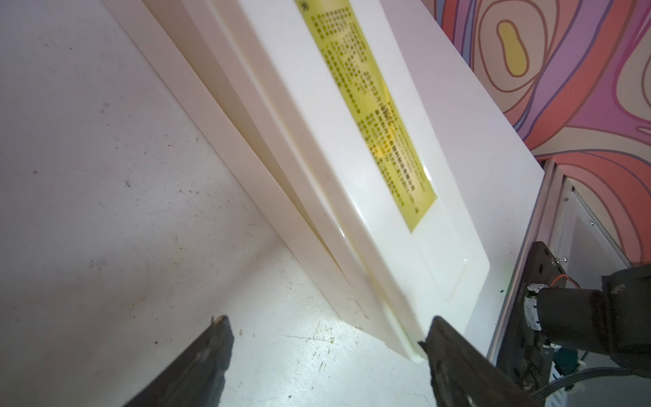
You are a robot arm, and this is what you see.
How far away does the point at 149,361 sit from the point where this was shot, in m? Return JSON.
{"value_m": 0.14}
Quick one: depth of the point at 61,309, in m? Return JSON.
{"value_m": 0.13}
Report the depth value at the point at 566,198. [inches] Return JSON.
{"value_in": 17}
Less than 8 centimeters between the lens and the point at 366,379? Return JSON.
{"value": false}
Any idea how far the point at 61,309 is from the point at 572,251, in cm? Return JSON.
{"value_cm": 62}
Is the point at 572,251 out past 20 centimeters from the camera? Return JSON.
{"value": true}
